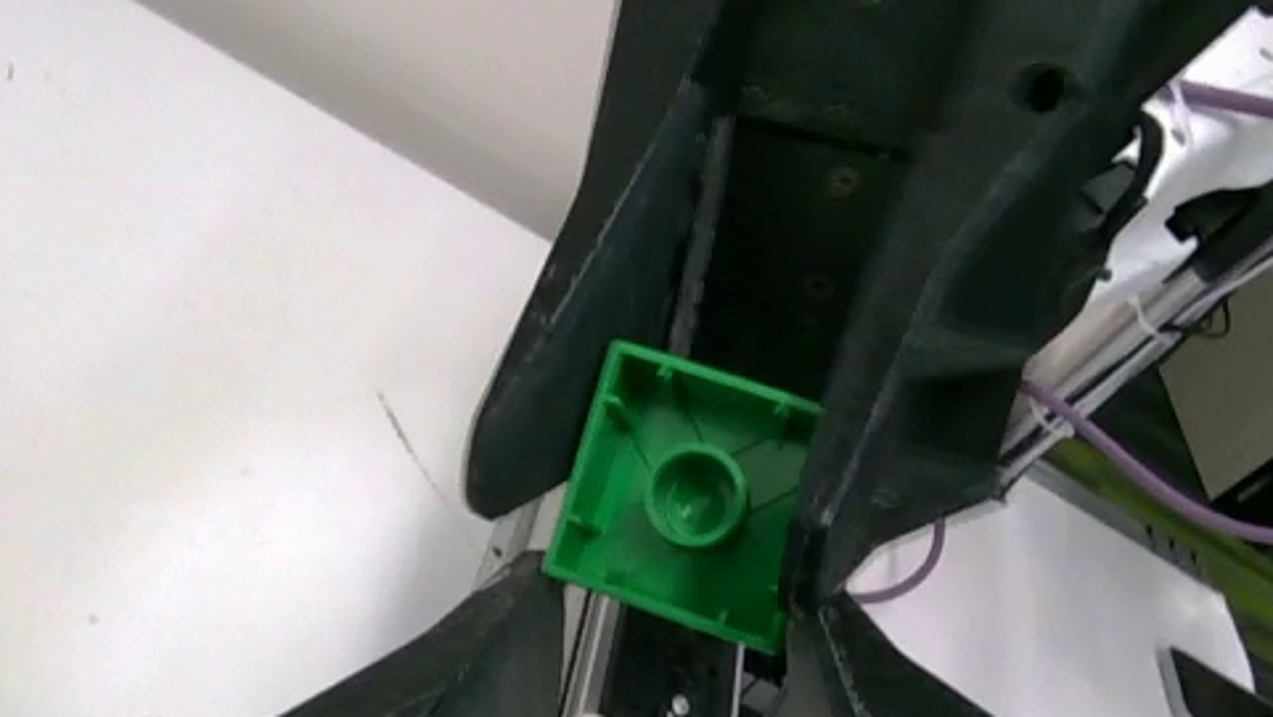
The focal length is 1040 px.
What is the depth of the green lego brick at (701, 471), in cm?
13.8
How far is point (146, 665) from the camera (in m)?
0.402
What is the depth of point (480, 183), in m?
0.750
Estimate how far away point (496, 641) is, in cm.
10.8
